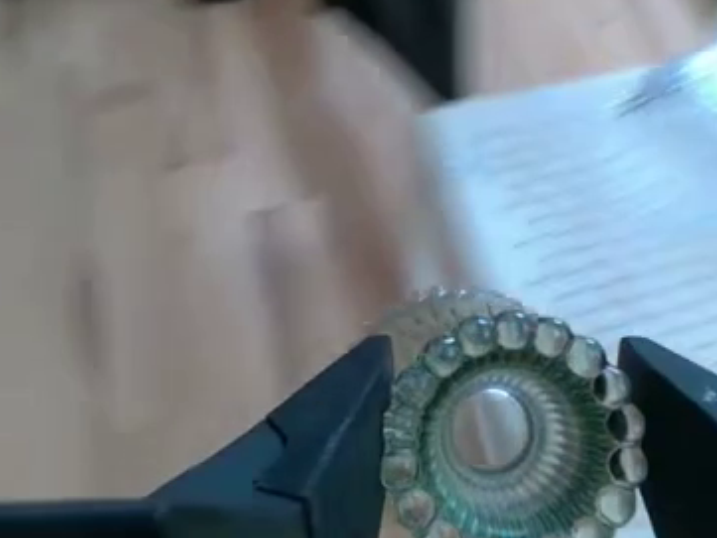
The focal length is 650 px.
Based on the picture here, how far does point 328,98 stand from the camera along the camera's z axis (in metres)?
0.45

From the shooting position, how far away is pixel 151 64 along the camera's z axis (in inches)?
17.95

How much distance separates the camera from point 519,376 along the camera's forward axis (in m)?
0.10

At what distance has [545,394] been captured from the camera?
0.306ft

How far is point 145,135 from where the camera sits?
43.5cm

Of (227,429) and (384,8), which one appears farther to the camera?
(227,429)

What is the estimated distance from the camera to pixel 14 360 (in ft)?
1.25

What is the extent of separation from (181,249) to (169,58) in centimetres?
14.4

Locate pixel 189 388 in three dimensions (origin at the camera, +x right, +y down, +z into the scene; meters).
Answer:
(-0.090, 0.065, 0.372)

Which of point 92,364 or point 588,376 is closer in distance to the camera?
point 588,376

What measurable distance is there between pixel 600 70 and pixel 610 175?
0.24m

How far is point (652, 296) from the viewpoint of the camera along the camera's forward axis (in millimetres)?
226

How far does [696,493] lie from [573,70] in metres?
0.43

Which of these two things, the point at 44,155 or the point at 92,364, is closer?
the point at 92,364

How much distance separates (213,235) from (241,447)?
34.7 centimetres

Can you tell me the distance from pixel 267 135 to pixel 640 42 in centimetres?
28.6

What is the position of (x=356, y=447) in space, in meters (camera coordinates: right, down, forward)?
(0.000, 0.021, 0.079)

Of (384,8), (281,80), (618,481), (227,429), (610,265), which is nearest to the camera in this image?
(618,481)

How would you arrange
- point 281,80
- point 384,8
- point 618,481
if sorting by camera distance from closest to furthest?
point 618,481 < point 384,8 < point 281,80

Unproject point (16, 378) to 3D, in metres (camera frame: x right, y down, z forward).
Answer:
(-0.181, 0.058, 0.377)

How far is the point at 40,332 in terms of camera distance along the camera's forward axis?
38.6 centimetres

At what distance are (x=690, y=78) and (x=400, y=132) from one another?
20.6cm

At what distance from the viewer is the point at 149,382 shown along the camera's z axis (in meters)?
0.37
